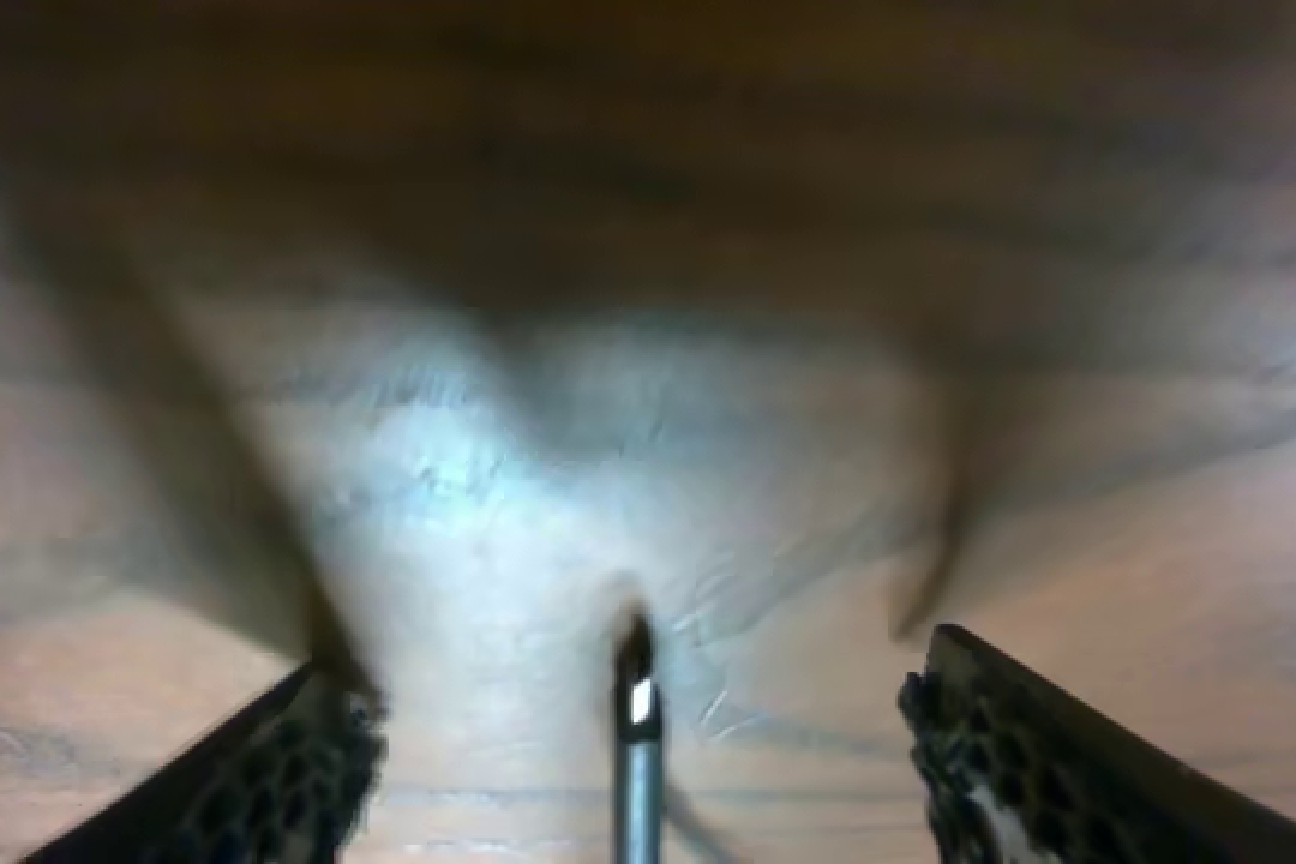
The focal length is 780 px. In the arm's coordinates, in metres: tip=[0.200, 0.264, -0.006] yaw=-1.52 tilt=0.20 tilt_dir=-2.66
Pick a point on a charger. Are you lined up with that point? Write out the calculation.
Charger: at (637, 730)
Spot straight below the gripper: (605, 658)
Gap right in the image ~ 0.004 m
Gap up in the image ~ -0.013 m
Image right, in the arm's axes = (cos(yaw), sin(yaw)) = (cos(-1.52), sin(-1.52)) = (0.051, -0.999)
Image up, in the arm's axes = (-sin(yaw), cos(yaw)) = (0.999, 0.051)
Move = gap right * image right + gap up * image up = 0.004 * (0.051, -0.999) + (-0.013) * (0.999, 0.051) = (-0.013, -0.005) m
Goal = tip + move = (0.200, 0.264) + (-0.013, -0.005) = (0.187, 0.259) m
Length of the move = sqrt((-0.013)**2 + (-0.005)**2) = 0.014 m
Lined up (within 0.02 m)? 0.014 < 0.02, so yes
